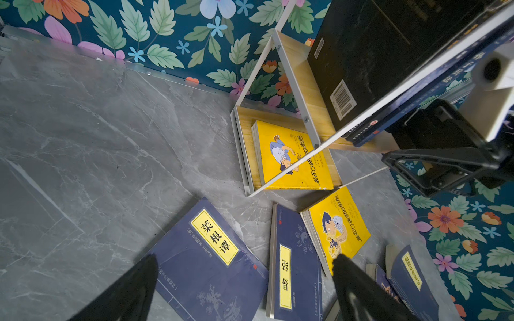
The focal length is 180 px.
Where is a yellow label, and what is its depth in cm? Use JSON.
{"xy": [204, 224], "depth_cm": 29.8}
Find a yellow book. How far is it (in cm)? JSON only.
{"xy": [281, 144], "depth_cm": 41.6}
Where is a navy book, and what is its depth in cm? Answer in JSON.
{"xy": [213, 275], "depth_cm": 28.0}
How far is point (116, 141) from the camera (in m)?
0.307
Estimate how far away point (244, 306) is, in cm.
28.4
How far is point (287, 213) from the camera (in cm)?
39.4
